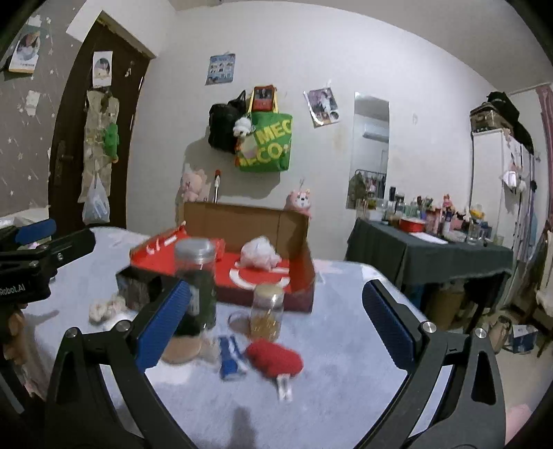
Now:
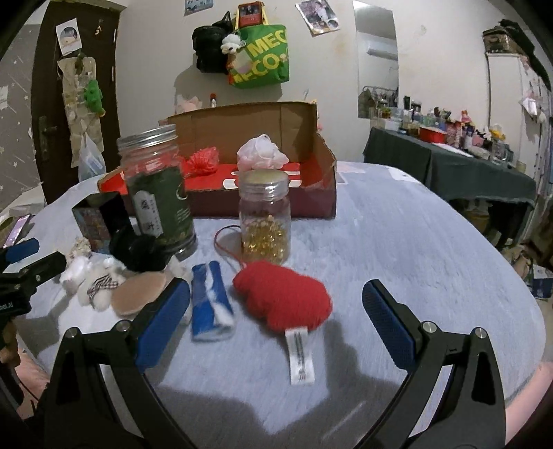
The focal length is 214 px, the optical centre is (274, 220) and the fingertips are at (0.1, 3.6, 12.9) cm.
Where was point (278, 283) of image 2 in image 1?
[273, 352]
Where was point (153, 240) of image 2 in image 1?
[194, 318]
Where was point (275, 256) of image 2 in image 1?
[270, 336]
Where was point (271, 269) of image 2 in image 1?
[269, 344]
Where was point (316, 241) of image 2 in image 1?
[297, 328]
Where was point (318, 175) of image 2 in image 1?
[303, 284]
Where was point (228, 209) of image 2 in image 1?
[238, 301]
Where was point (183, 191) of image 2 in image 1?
[214, 289]
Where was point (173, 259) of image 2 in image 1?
[205, 331]
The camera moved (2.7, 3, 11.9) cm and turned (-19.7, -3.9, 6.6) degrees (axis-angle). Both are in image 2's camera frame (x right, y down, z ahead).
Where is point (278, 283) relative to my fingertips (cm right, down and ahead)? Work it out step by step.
Same point in image 1: (273, 352)
Lens distortion: too large to triangulate
Depth ≈ 13.3 cm
Right of the camera ≈ 0.2 cm
Down from the camera ≈ 4.1 cm
Offset = (right, down, depth) - fingertips = (0.2, 4.1, 13.3) - (0.1, 3.6, 12.9) = (0.1, 0.5, 0.4) cm
Between the fingers? yes
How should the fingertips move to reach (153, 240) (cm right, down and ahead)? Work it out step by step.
Same point in image 1: (194, 318)
Lens distortion: significant, but it mostly cancels in the depth
Corrected for the turn = (194, 318) rotated by (19.7, 3.9, -6.6) degrees = (223, 244)
Parallax in x = 223 - 153 = 70 px
Pixels from centre = 223 - 274 = -51 px
Depth = (focal length * move right - pixels from centre * move ahead) / parallax = (214 * 2.7 - (-51) * 11.9) / 70 = (577.8 - (-606.9)) / 70 = 1184.7 / 70 = 16.9 cm
Right of the camera ≈ -10.8 cm
Down from the camera ≈ 1.8 cm
Offset = (right, down, depth) - fingertips = (-10.8, 1.8, 16.9) - (0.1, 3.6, 12.9) = (-10.9, -1.8, 4.0) cm
Between the fingers? no
